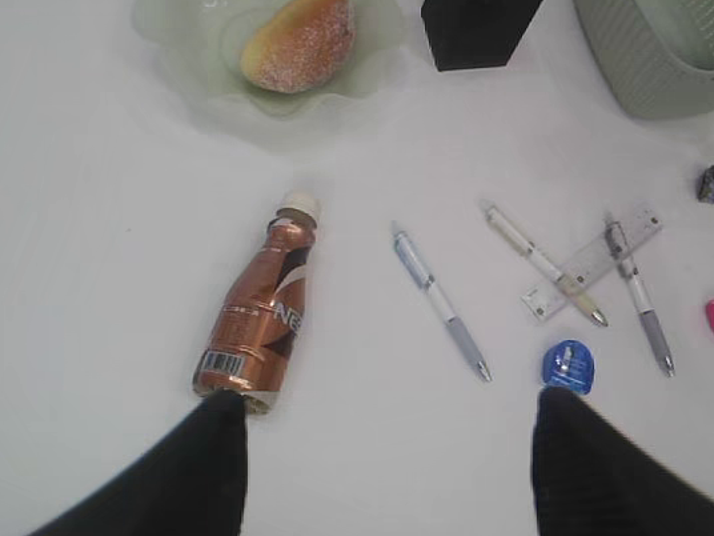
what depth is the spot at pixel (125,324) at
=> 48.5 cm
Given 40 cm, is the spot at pixel (453,63) nearer the camera than that?
=> no
How far back from the lens is the spot at pixel (256,507)?
=> 45.3 cm
